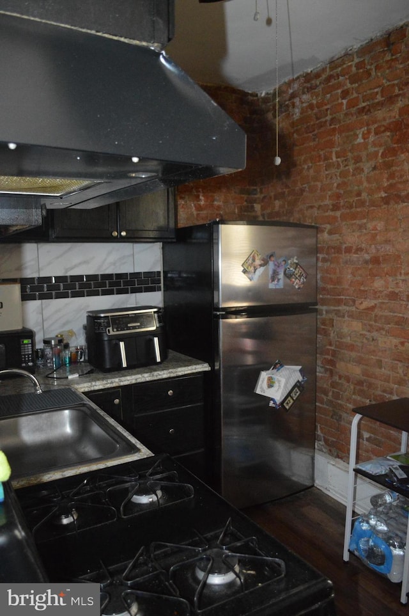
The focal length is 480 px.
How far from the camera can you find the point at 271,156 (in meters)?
3.41

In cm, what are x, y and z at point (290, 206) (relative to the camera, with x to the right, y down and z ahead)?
(59, -70, 328)

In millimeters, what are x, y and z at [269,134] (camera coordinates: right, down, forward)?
(469, -1256, 3436)

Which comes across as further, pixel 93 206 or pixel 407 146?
pixel 407 146

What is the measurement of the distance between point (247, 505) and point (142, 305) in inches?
57.4

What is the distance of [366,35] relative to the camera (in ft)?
8.45

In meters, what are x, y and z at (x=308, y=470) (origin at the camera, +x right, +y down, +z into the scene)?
(0.68, 1.06, 3.10)

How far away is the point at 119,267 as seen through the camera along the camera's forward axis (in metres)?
3.20

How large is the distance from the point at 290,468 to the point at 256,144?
2.29 metres

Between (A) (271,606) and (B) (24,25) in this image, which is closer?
(B) (24,25)

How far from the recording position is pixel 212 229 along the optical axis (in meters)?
2.67

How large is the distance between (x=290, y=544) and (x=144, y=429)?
3.25 ft

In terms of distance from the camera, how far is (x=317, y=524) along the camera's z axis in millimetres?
2729

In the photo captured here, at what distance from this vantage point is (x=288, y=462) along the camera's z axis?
118 inches

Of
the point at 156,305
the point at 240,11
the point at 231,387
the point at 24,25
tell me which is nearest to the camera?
the point at 24,25

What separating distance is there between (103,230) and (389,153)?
5.45ft

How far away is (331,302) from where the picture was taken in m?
2.96

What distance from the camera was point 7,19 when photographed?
63 centimetres

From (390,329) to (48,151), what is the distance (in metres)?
2.31

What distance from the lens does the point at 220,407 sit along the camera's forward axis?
8.98 feet

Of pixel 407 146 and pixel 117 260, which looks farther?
pixel 117 260

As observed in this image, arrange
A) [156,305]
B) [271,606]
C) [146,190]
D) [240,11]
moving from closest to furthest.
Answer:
[271,606], [146,190], [240,11], [156,305]

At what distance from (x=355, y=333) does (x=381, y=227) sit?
0.63 meters
